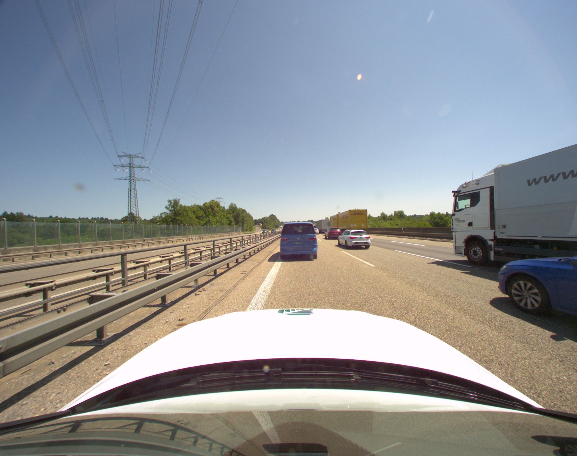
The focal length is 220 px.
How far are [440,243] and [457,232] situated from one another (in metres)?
11.5

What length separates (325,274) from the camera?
7.08 metres

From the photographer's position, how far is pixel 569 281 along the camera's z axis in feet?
10.5

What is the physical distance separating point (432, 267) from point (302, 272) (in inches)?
194

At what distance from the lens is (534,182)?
6.57 m

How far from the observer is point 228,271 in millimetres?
7375

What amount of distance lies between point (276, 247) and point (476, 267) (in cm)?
1248

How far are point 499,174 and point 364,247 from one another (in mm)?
9669

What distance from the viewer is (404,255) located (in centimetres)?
1159

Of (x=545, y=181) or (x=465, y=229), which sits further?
(x=465, y=229)

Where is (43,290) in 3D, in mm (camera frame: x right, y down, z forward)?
(-5024, 1271, 4347)

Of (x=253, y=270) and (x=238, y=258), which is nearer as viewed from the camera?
(x=253, y=270)

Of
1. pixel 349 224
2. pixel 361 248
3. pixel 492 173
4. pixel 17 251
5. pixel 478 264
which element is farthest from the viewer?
pixel 349 224

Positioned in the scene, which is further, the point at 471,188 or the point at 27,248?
the point at 27,248

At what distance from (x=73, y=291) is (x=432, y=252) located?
16.3 meters

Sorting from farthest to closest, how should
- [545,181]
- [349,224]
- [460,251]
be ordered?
1. [349,224]
2. [460,251]
3. [545,181]

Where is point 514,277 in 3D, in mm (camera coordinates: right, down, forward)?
(4092, 933, 3982)

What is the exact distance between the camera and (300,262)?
9.72 metres

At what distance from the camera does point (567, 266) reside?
3.27 m

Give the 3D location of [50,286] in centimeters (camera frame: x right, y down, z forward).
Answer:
(-465, 113, 415)

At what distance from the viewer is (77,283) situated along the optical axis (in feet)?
16.5

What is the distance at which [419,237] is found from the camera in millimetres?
26688

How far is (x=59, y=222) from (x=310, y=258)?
89.4 ft
